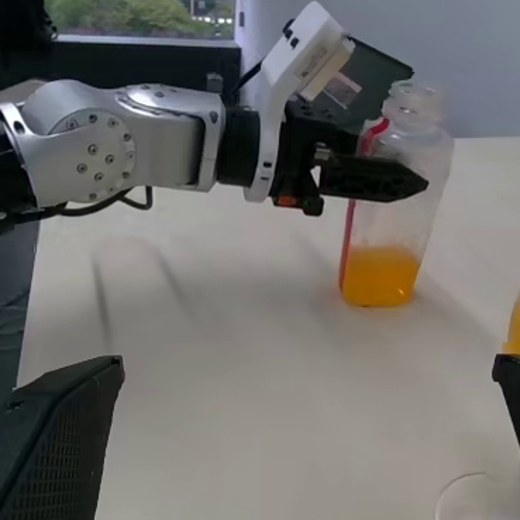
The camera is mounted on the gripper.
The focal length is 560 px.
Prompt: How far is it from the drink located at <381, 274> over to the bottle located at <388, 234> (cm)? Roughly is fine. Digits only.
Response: 3

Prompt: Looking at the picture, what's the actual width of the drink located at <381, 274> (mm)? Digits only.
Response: 55

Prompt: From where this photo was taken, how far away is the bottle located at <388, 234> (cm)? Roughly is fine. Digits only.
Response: 39

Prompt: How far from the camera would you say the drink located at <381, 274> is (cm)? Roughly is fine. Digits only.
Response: 41

